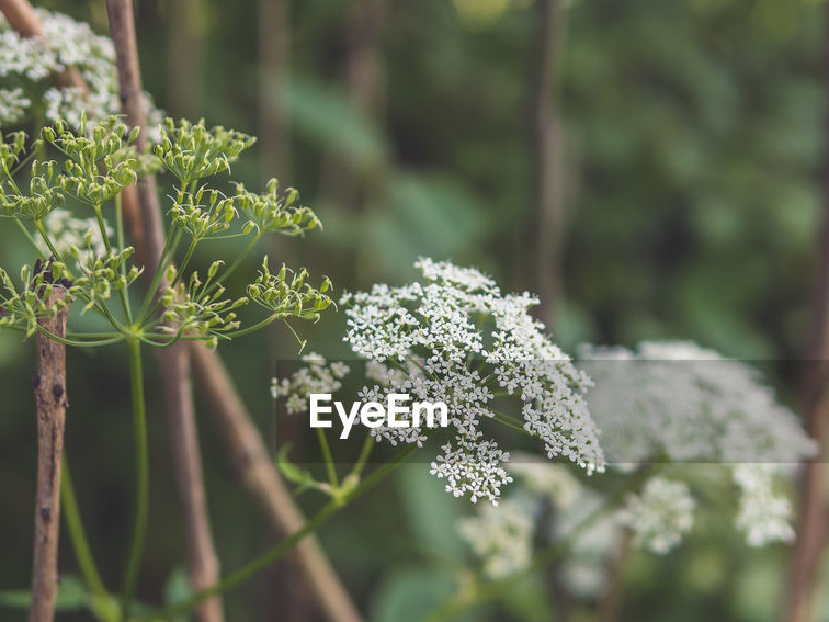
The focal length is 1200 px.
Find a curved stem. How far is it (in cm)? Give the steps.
Pixel: (139, 479)
Opposite edges: (127, 612), (139, 342)
Size in pixels = sqrt((139 - 127)**2 + (612 - 342)**2) = 270 px
Physical size ~ 5.6 cm
Distance from the camera = focal length * physical size / size in pixels = 1200 * 5.6 / 270 = 24.9 cm
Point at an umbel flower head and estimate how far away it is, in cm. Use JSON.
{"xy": [100, 257], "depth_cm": 23.4}
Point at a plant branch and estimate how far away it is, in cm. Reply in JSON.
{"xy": [40, 598], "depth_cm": 24.4}
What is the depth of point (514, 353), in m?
0.222
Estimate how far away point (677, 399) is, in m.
0.298
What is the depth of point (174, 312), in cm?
21.4
